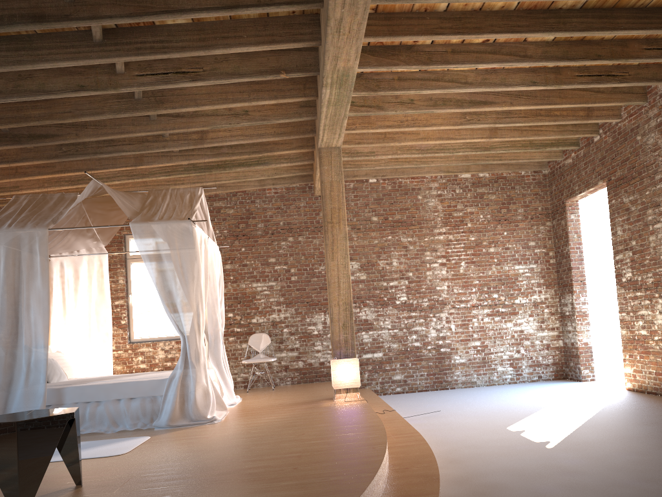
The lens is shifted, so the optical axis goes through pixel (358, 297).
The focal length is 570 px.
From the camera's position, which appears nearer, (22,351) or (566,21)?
(566,21)

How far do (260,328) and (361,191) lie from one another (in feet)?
9.45

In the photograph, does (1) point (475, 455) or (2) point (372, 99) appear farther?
(2) point (372, 99)

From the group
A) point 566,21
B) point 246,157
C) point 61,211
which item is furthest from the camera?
point 246,157

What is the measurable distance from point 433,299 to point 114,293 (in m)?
5.28

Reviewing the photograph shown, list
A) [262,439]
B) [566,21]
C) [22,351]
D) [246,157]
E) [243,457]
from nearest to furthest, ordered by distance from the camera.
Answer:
[243,457] → [262,439] → [566,21] → [22,351] → [246,157]

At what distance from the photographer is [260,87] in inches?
240

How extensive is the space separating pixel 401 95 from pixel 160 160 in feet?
11.0

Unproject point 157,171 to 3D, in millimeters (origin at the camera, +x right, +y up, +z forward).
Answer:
(-2930, 1831, 8251)

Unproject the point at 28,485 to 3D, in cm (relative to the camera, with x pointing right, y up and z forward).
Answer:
(-178, -101, 308)

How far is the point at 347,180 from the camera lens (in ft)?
32.0

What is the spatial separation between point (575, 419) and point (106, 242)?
20.1 feet

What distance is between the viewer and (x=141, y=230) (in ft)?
19.4

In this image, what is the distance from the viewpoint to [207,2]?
14.2 ft

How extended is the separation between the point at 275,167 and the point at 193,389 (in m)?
4.40

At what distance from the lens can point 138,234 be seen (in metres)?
5.93

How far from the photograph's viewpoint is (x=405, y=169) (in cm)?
981

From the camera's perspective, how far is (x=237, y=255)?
31.2 feet

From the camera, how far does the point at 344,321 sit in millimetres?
6980

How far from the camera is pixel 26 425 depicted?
10.2 feet

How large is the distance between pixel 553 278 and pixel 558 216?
1.08m

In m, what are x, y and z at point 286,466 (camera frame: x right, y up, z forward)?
(-0.46, -1.08, 3.64)

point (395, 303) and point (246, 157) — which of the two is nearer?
point (246, 157)
